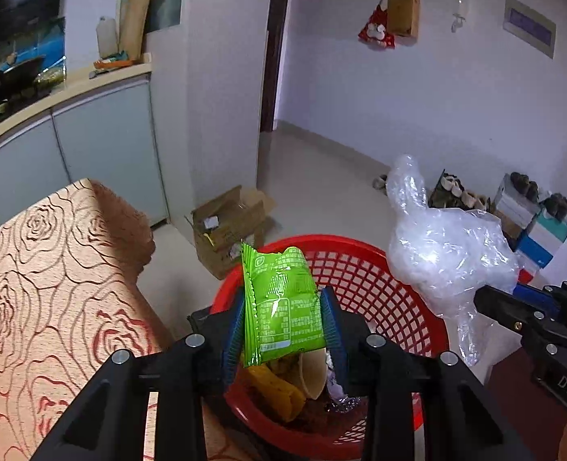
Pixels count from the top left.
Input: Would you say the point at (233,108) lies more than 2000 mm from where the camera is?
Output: no
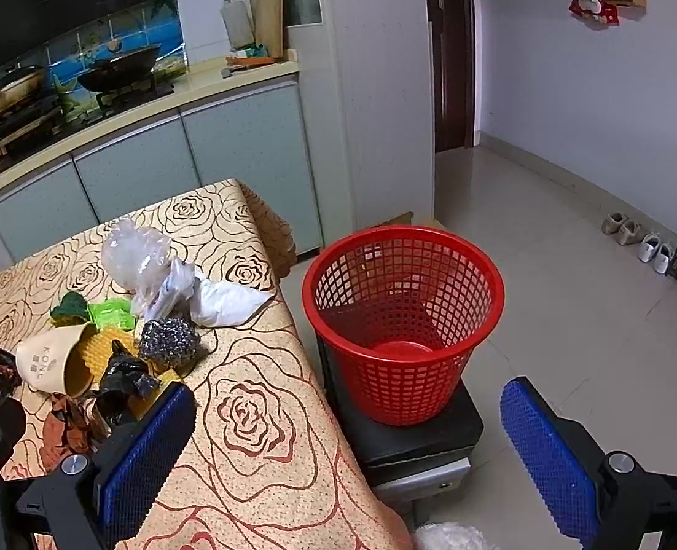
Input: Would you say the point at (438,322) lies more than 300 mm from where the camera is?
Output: yes
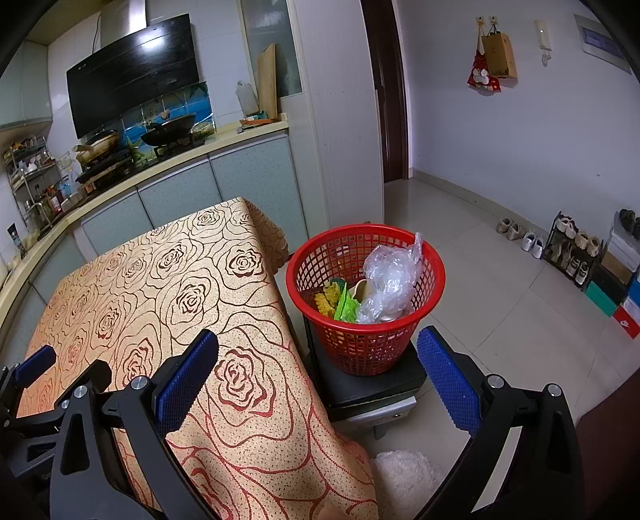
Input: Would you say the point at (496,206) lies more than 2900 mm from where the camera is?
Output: no
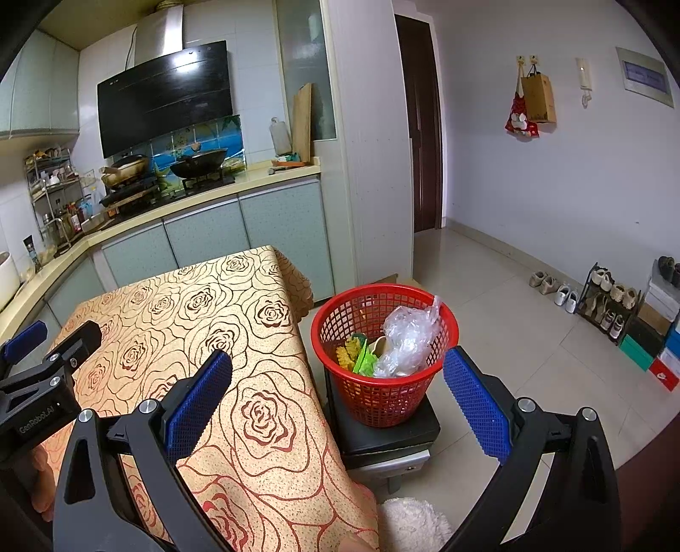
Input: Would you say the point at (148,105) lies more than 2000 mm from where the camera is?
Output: no
